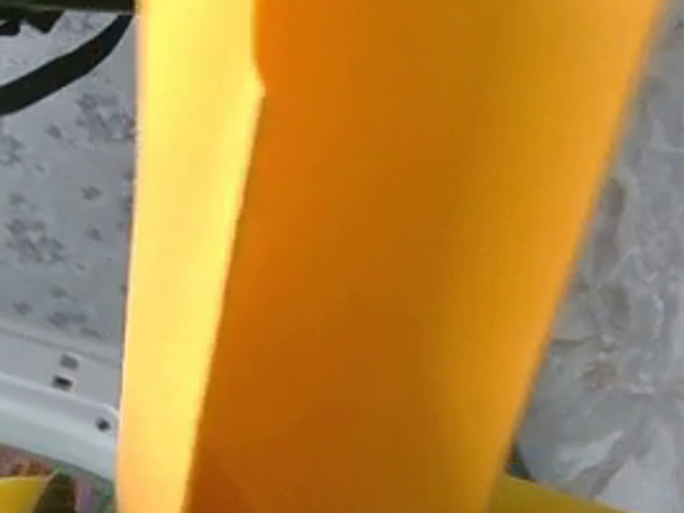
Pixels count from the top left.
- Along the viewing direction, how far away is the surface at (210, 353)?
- Depth: 2.6 inches.
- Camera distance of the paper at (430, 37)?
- About 2.3 inches from the camera.
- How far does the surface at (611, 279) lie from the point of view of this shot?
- Estimated at 20.2 inches.
